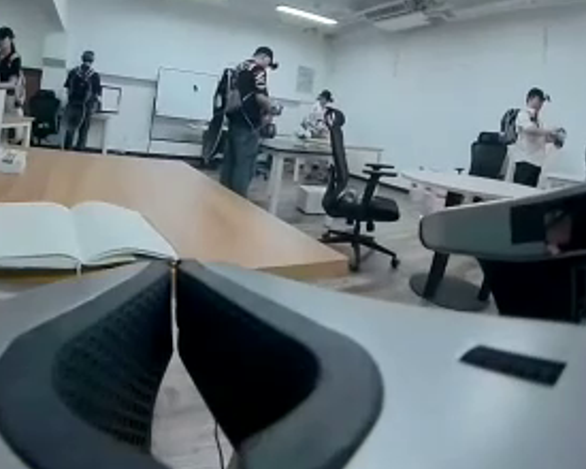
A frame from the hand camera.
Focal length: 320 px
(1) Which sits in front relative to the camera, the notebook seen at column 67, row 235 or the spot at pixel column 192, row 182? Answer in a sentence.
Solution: Checking the notebook seen at column 67, row 235 against the spot at pixel column 192, row 182, the one with less depth is the notebook seen at column 67, row 235.
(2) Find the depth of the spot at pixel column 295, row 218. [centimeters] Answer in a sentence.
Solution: Measured from the camera, the spot at pixel column 295, row 218 is 349.4 centimeters away.
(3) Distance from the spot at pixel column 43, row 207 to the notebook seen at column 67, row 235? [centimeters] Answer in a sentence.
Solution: The 3D distance between the notebook seen at column 67, row 235 and the spot at pixel column 43, row 207 comes to 11.6 centimeters.
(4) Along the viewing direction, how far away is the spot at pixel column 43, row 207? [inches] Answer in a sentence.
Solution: Looking through the camera, the spot at pixel column 43, row 207 is about 16.9 inches away.
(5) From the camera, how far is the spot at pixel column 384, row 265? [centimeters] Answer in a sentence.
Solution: Relative to the camera, the spot at pixel column 384, row 265 sits at a depth of 270.2 centimeters.
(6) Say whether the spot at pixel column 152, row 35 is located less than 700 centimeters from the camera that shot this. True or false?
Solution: True.
